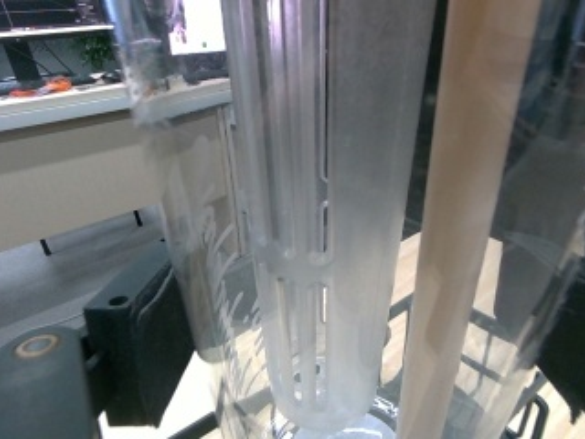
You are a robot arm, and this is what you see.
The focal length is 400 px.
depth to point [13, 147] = 1.2 meters
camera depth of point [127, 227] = 2.1 meters
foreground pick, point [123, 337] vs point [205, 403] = Point [123, 337]
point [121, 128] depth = 1.4 meters
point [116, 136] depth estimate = 1.4 meters
